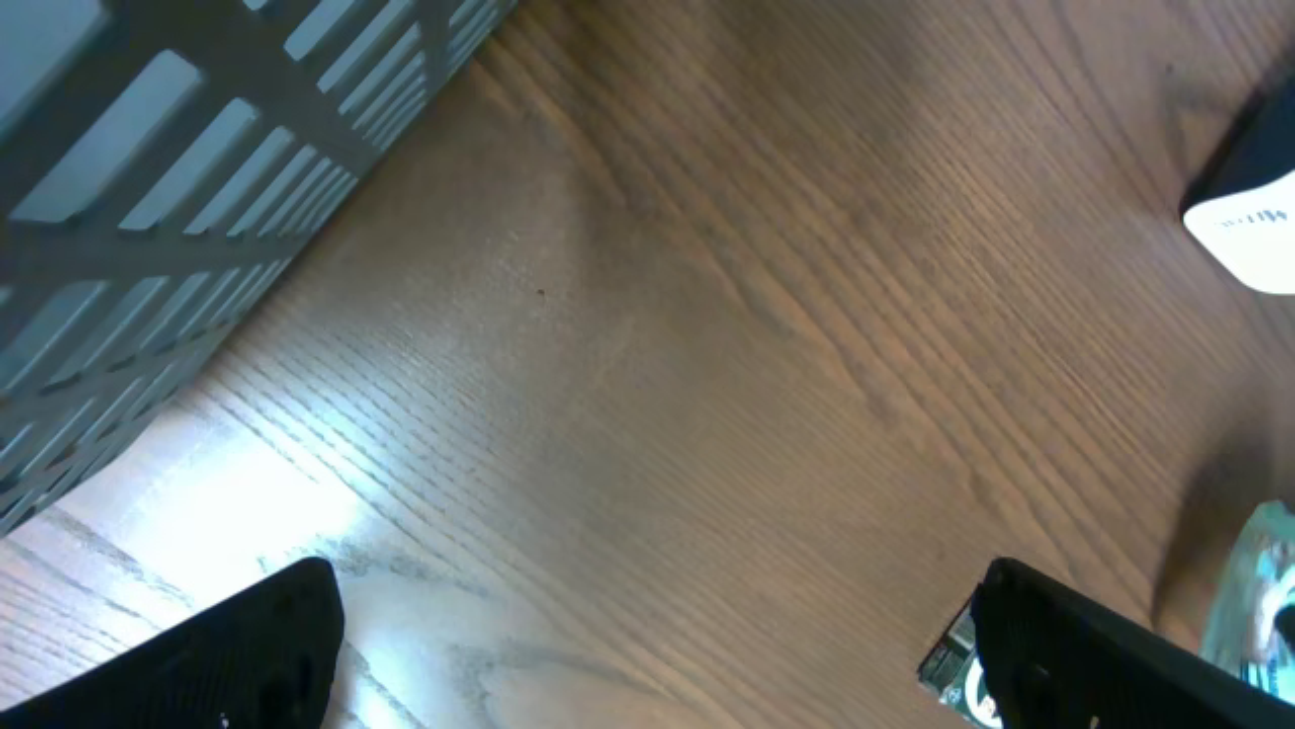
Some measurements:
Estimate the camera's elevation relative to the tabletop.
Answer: The camera is at 301 mm.
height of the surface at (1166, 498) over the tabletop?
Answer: It's 0 mm up.
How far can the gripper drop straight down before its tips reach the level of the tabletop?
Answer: The drop is 213 mm.
